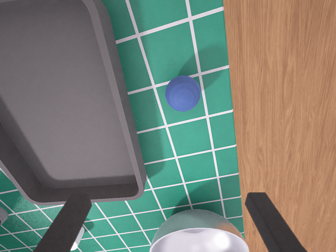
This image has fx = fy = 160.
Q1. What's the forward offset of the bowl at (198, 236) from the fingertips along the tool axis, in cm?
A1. 15.2 cm

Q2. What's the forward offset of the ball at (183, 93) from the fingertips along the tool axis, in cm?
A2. 10.2 cm

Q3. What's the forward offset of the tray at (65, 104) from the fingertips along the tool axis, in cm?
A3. 14.2 cm

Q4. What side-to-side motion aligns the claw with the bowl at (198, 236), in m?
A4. right 0.064 m

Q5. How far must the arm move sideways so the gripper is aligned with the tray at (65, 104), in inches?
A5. left 5.2 in

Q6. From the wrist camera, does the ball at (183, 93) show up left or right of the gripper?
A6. right

